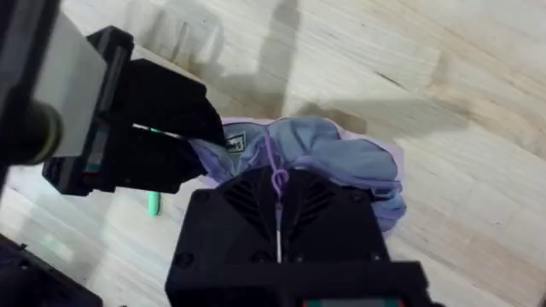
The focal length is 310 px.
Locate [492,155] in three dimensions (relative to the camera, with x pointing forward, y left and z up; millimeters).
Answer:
(302, -209, -6)

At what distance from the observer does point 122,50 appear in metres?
0.186

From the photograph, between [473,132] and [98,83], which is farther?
[473,132]

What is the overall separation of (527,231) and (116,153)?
0.368m

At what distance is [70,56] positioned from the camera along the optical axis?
13.1cm

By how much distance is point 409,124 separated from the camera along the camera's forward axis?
31.0cm

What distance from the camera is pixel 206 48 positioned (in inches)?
13.13

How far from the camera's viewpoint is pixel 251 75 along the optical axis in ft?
1.079

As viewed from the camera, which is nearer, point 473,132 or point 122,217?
point 473,132

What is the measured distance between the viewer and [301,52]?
1.049 ft

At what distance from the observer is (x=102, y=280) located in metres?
0.374

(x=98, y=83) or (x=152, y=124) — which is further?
(x=152, y=124)

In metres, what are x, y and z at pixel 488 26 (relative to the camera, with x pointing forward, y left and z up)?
(0.293, -0.199, 0.115)

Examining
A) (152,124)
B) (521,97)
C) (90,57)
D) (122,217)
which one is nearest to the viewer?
(90,57)

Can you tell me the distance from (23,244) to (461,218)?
50.4cm

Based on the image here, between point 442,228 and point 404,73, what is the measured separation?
15.9cm

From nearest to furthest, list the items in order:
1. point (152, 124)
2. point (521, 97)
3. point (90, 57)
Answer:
1. point (90, 57)
2. point (152, 124)
3. point (521, 97)

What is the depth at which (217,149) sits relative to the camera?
252 millimetres

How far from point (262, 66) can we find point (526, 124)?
26.2cm

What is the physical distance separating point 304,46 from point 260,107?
0.252 feet

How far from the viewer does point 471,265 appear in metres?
0.313

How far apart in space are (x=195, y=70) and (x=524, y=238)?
1.222 feet

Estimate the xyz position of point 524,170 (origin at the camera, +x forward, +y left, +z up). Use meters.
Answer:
(0.299, -0.237, -0.021)
